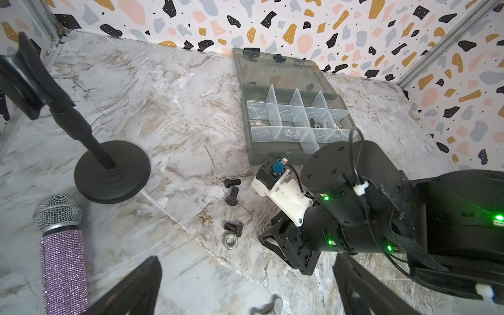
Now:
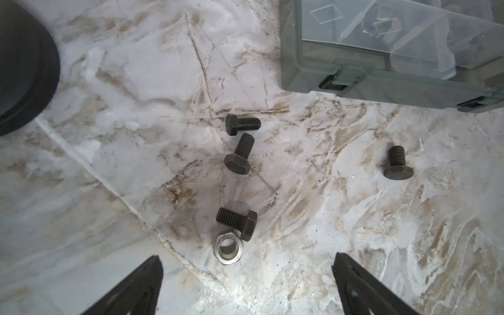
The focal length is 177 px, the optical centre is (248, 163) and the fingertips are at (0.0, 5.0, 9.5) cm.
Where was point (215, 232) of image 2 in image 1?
[223, 235]
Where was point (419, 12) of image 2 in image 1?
[302, 129]
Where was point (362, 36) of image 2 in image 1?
[286, 137]
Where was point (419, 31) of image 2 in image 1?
[306, 134]
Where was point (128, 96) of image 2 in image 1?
[179, 176]
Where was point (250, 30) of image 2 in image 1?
[232, 140]
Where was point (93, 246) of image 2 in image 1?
[166, 247]
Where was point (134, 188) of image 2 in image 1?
[184, 217]
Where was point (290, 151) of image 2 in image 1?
[257, 193]
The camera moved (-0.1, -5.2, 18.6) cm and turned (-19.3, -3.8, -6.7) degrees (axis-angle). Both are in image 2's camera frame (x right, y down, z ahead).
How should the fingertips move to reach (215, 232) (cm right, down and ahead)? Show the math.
Same point in image 1: (223, 235)
Lens distortion: small
Without the rotation = (223, 235) rotated by (19.3, 3.8, 6.7) degrees = (232, 169)
Shift in y = 169 - 232 = -63 px
Pixels from centre = 169 - 163 = 6 px
Depth = (focal length · move down - pixels from centre · move ahead) / shift = (177 · (-5.2) - 6 · 18.6) / (-63) = (-920.4 - 111.6) / (-63) = -1032 / (-63) = 16.4 cm
Right of the camera ≈ -3.1 cm
Down from the camera ≈ 5.9 cm
From the fingertips = (right, down, depth) - fingertips = (-3.1, 5.9, 16.4) - (0.0, 5.0, 9.5) = (-3.1, 0.9, 6.9) cm
Between the fingers? no
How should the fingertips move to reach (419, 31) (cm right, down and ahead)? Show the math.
Same point in image 1: (306, 134)
Lens distortion: small
Without the rotation = (306, 134) rotated by (19.3, 3.8, 6.7) degrees = (334, 74)
Shift in x = 334 - 419 = -85 px
Pixels from centre = 334 - 248 = 86 px
Depth = (focal length · move right - pixels from centre · move ahead) / shift = (177 · (-0.1) - 86 · 18.6) / (-85) = (-17.7 - 1599.6) / (-85) = -1617.3 / (-85) = 19.0 cm
Right of the camera ≈ 18.3 cm
Down from the camera ≈ -13.3 cm
From the fingertips = (right, down, depth) - fingertips = (18.3, -13.3, 19.0) - (0.0, 5.0, 9.5) = (18.3, -18.3, 9.5) cm
Between the fingers? no
